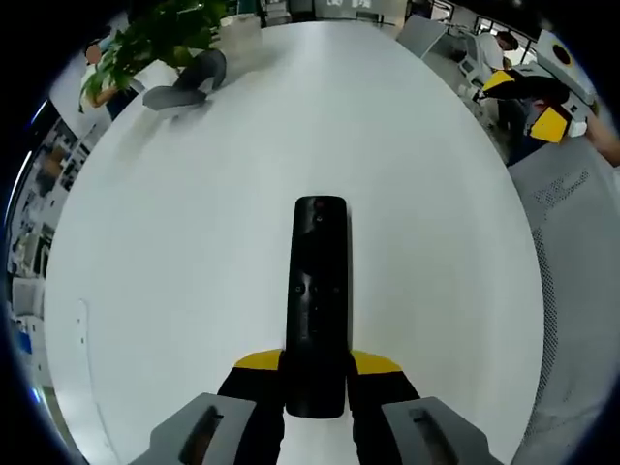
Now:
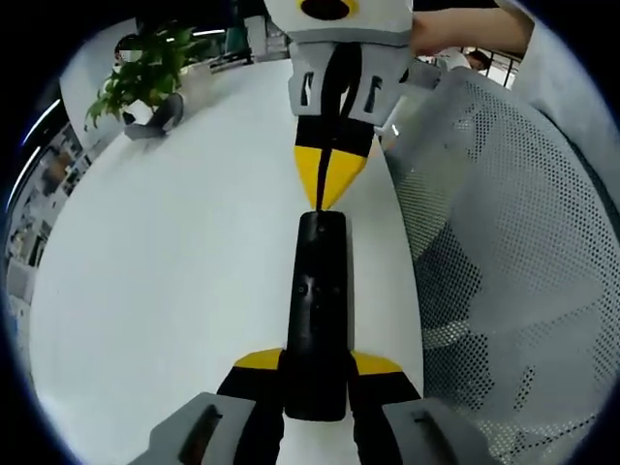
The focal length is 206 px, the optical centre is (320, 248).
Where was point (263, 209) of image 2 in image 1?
[454, 249]
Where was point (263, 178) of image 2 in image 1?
[434, 200]
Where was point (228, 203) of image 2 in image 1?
[410, 236]
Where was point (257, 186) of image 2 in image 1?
[433, 212]
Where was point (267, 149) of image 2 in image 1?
[414, 152]
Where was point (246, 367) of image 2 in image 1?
on the gripper
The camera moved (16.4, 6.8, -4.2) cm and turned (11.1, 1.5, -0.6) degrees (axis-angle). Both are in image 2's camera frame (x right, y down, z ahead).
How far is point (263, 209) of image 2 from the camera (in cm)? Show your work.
Match in image 1: (454, 249)
Lens distortion: too large to triangulate
Estimated depth ~ 19.0 cm
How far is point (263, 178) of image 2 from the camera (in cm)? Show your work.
Match in image 1: (434, 200)
Lens distortion: too large to triangulate
Estimated depth ~ 21.3 cm
